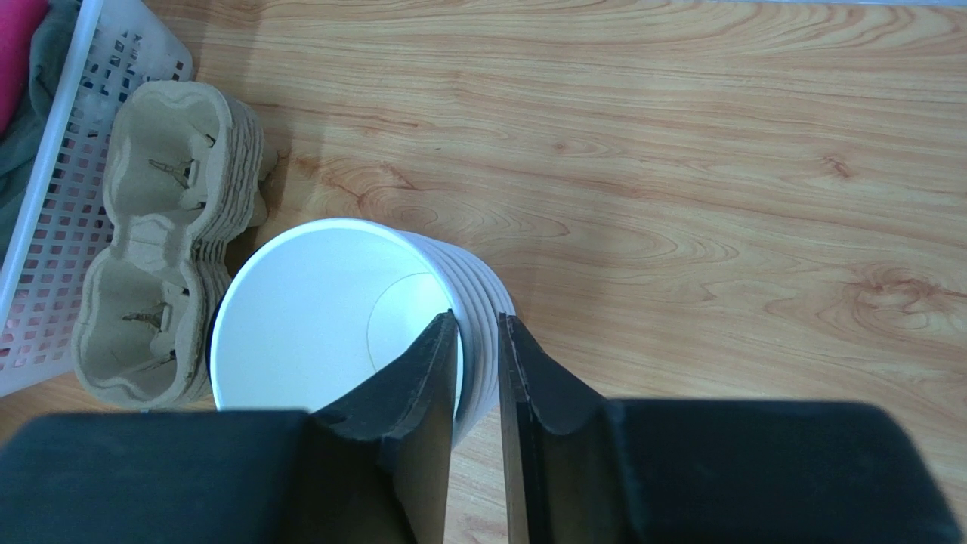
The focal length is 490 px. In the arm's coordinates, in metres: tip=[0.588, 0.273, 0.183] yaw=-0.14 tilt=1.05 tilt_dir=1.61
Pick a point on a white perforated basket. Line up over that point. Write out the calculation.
White perforated basket: pixel (125, 54)
Spot straight below the gripper: (477, 326)
Gap right in the image ≈ -0.281 m
Gap up in the image ≈ 0.196 m
Image right, in the arm's axes = (cos(yaw), sin(yaw)) = (cos(-0.14), sin(-0.14)) = (0.990, -0.140)
Image up, in the arm's axes = (-sin(yaw), cos(yaw)) = (0.140, 0.990)
Move = gap right × image right + gap up × image up = -0.281 × (0.990, -0.140) + 0.196 × (0.140, 0.990) = (-0.251, 0.233) m
New position = tip + move = (0.588, 0.273) + (-0.251, 0.233) = (0.337, 0.506) m
Length of the move = √((-0.251)² + 0.233²) = 0.342 m
Lined up before moving (within 0.02 m)? 0.342 ≥ 0.02, so no
